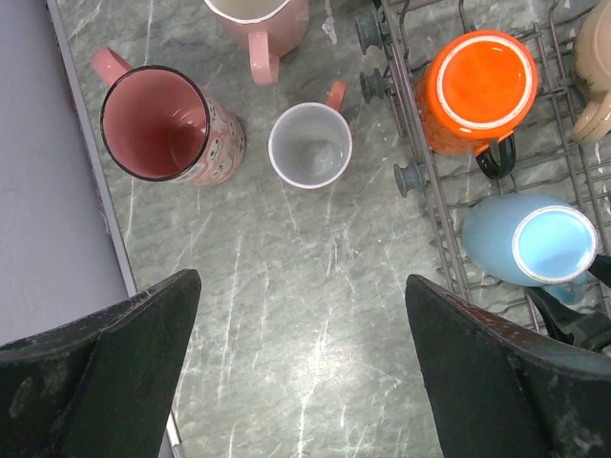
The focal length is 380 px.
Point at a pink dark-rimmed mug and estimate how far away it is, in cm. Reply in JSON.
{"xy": [166, 131], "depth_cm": 37.2}
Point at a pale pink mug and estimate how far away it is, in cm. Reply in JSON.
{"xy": [268, 28], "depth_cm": 28.5}
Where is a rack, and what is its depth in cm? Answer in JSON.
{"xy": [574, 172], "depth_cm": 36.7}
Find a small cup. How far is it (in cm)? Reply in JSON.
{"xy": [310, 137], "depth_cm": 38.1}
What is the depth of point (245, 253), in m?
0.405
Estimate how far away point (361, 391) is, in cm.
40.9
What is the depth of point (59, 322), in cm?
34.9
